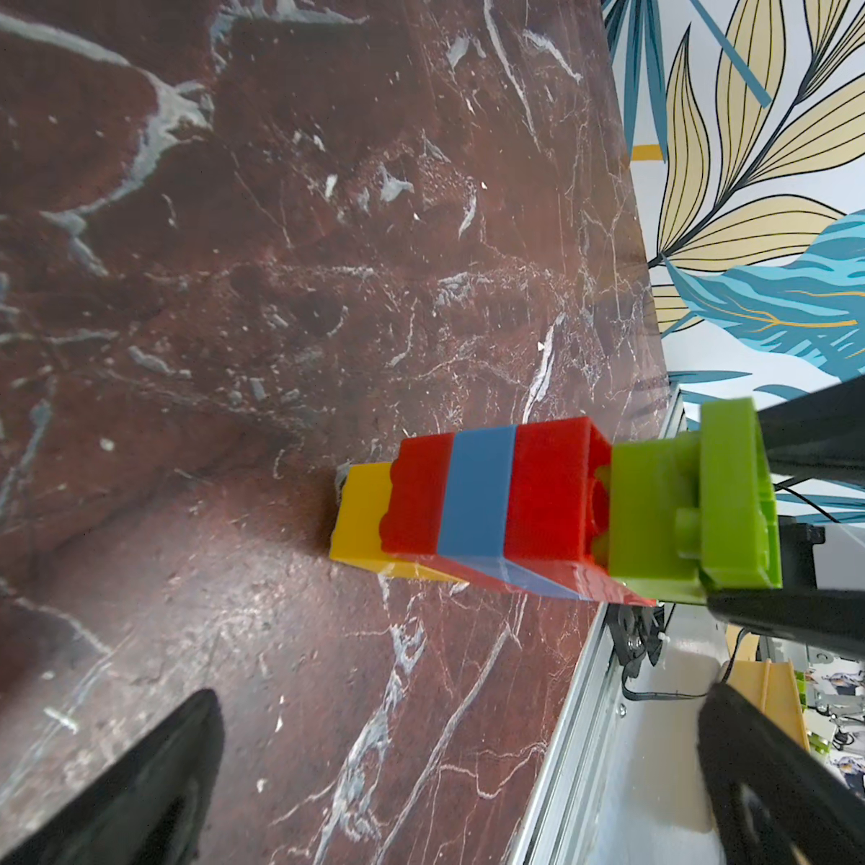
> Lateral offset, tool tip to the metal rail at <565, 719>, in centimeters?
6.8 cm right
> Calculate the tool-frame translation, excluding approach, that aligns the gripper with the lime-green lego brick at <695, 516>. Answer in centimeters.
4.5 cm right, 3.2 cm up
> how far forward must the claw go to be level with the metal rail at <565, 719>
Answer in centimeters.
14.1 cm
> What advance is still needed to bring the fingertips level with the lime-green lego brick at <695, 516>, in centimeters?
1.4 cm
